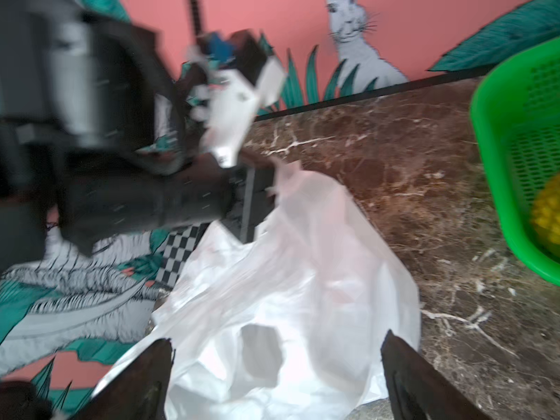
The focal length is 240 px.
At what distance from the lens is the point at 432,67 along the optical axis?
0.466 m

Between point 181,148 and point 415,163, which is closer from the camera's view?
point 181,148

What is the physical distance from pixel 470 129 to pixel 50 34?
1.653 ft

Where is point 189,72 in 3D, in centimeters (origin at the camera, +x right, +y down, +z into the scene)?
(-6.7, -9.4, 17.4)

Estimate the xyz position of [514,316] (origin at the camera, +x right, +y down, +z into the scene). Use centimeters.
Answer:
(29.0, 12.2, 29.6)

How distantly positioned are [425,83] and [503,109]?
0.600 ft

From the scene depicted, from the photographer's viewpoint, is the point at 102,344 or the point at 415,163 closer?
the point at 415,163

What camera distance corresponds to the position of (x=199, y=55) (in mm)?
172

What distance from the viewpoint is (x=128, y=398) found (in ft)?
0.220

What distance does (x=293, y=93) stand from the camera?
0.616 m

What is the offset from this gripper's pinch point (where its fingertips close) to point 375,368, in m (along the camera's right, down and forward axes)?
(0.096, 0.093, 0.138)

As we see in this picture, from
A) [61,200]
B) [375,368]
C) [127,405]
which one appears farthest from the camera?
[375,368]

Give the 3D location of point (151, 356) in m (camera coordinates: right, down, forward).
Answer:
(-0.045, 0.048, 0.080)

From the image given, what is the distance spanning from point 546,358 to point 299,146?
0.497 metres

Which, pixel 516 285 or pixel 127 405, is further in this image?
pixel 516 285

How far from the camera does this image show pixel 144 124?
0.446 ft

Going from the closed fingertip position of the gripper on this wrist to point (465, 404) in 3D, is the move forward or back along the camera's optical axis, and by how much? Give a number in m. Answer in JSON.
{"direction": "back", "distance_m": 0.033}

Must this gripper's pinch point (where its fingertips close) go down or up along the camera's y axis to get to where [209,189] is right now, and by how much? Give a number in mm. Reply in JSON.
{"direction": "up", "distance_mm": 68}

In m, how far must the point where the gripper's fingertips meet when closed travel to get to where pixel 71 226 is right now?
0.133

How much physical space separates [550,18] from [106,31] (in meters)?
0.565

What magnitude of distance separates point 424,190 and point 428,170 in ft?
0.115

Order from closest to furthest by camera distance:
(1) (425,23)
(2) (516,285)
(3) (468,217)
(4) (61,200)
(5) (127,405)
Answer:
(5) (127,405) < (4) (61,200) < (2) (516,285) < (3) (468,217) < (1) (425,23)

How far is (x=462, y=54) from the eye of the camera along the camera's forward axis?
43.2 cm

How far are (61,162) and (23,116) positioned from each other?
0.079 feet

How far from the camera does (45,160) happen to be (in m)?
0.121

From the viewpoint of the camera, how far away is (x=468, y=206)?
359mm

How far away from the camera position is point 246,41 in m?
0.179
